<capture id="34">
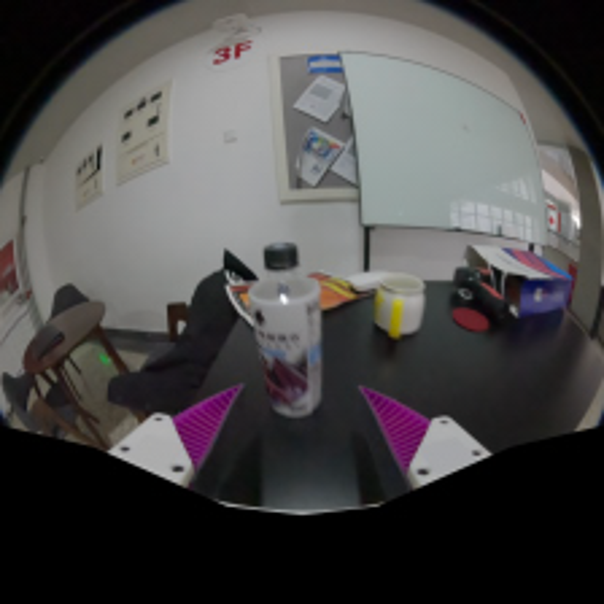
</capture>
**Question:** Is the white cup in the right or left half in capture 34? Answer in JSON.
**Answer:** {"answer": "right"}

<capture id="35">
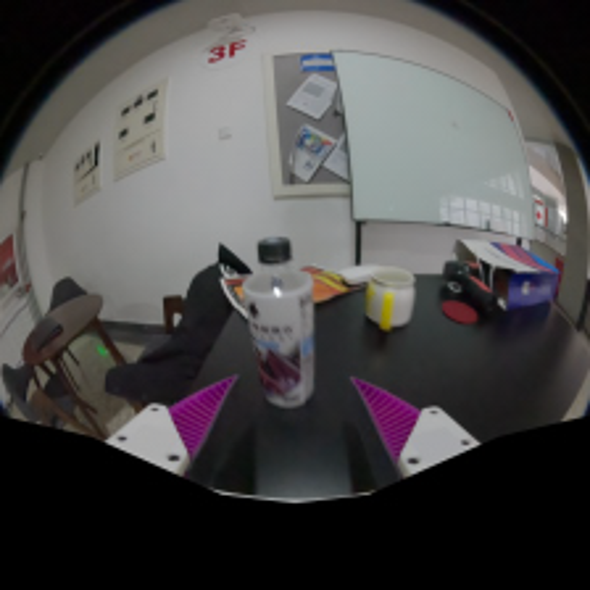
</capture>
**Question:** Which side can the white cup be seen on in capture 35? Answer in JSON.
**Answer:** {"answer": "right"}

